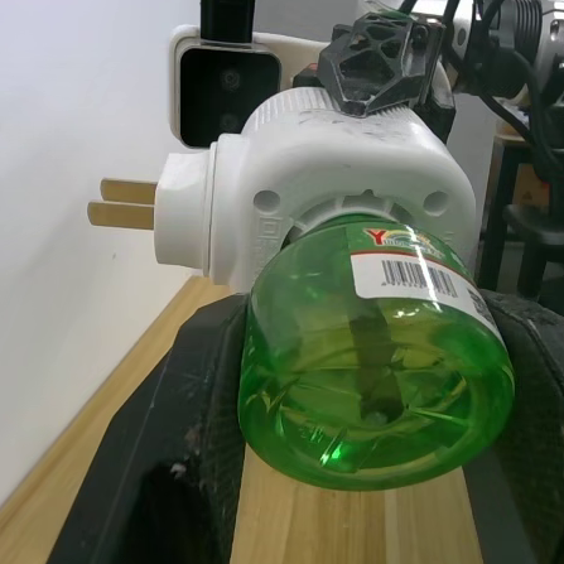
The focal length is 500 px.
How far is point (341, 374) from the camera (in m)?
0.07
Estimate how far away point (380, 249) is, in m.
0.08
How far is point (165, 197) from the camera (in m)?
0.11
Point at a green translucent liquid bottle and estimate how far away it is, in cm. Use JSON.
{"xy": [377, 379], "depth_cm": 7.3}
